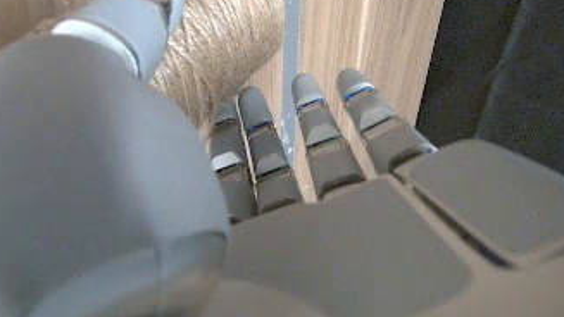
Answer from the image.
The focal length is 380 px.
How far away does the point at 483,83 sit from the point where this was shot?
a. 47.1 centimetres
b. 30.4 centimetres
a
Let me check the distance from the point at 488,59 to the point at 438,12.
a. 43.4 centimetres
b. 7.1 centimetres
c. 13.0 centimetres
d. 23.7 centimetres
b
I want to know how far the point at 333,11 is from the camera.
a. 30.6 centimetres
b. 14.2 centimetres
a
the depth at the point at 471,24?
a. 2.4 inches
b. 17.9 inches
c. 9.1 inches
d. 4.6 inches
b
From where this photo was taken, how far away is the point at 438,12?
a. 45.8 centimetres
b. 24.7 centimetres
a
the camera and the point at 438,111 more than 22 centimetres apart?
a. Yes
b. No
a
